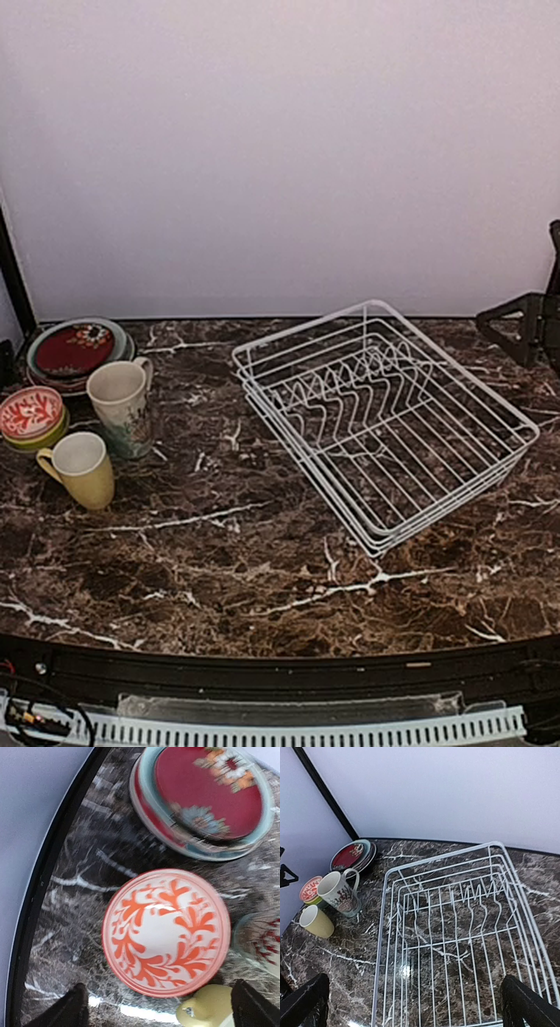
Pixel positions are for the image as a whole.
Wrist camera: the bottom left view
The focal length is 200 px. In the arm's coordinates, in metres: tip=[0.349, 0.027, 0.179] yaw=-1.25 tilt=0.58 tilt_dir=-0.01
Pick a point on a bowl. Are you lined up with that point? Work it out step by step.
Bowl: at (166, 931)
Spot straight below the gripper: (142, 960)
Error right in the picture ≈ 0.020 m
Error up in the picture ≈ 0.026 m
Picture right, in the arm's axes = (cos(yaw), sin(yaw)) = (cos(-1.25), sin(-1.25)) = (0.315, -0.949)
Picture up, in the arm's axes = (-sin(yaw), cos(yaw)) = (0.949, 0.315)
Move = error right · picture right + error up · picture up = 0.020 · (0.315, -0.949) + 0.026 · (0.949, 0.315) = (0.031, -0.011) m
Target = tip + move = (0.349, 0.027) + (0.031, -0.011) = (0.380, 0.016) m
Length of the move = √(0.031² + (-0.011)²) = 0.033 m
Lined up (within 0.02 m)? 0.033 ≥ 0.02, so no
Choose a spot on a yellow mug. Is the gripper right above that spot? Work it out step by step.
Yellow mug: at (207, 1009)
Spot straight below the gripper: (142, 960)
Error right in the picture ≈ 0.072 m
Error up in the picture ≈ -0.070 m
Picture right, in the arm's axes = (cos(yaw), sin(yaw)) = (cos(-1.25), sin(-1.25)) = (0.315, -0.949)
Picture up, in the arm's axes = (-sin(yaw), cos(yaw)) = (0.949, 0.315)
Move = error right · picture right + error up · picture up = 0.072 · (0.315, -0.949) + (-0.070) · (0.949, 0.315) = (-0.044, -0.090) m
Target = tip + move = (0.349, 0.027) + (-0.044, -0.090) = (0.305, -0.063) m
Length of the move = √((-0.044)² + (-0.090)²) = 0.100 m
Lined up (within 0.02 m)? 0.100 ≥ 0.02, so no
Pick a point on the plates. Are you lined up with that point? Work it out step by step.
Plates: at (207, 793)
Spot straight below the gripper: (142, 960)
Error right in the picture ≈ 0.089 m
Error up in the picture ≈ 0.190 m
Picture right, in the arm's axes = (cos(yaw), sin(yaw)) = (cos(-1.25), sin(-1.25)) = (0.315, -0.949)
Picture up, in the arm's axes = (-sin(yaw), cos(yaw)) = (0.949, 0.315)
Move = error right · picture right + error up · picture up = 0.089 · (0.315, -0.949) + 0.190 · (0.949, 0.315) = (0.208, -0.025) m
Target = tip + move = (0.349, 0.027) + (0.208, -0.025) = (0.557, 0.002) m
Length of the move = √(0.208² + (-0.025)²) = 0.209 m
Lined up (within 0.02 m)? 0.209 ≥ 0.02, so no
